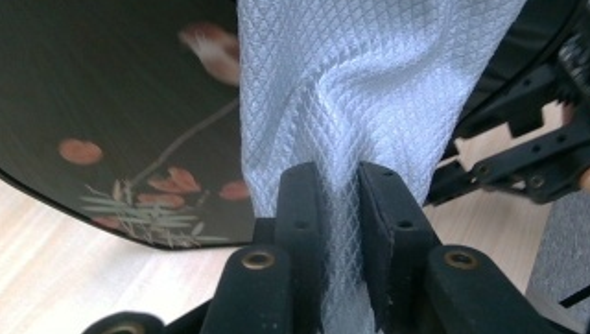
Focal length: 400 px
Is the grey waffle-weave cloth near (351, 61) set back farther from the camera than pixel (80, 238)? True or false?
false

